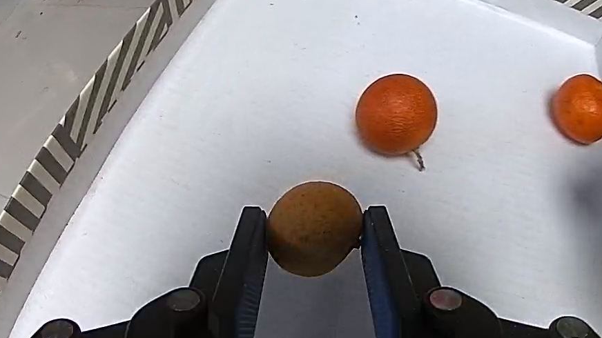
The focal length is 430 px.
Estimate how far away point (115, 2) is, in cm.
140.4
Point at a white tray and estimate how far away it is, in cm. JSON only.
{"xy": [224, 43], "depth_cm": 19.8}
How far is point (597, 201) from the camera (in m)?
0.158
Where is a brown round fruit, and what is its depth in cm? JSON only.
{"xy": [315, 238], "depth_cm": 10.8}
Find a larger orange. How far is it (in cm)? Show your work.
Location: (396, 114)
Endpoints: (354, 113), (437, 117)
Span in the image = √((437 − 354)² + (117 − 113)²) = 83 px
Real span ≈ 3.1 cm
Distance from the camera = focal length × real span / span in the image = 430 × 3.1 / 83 = 16.1 cm
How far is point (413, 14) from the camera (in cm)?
21.9
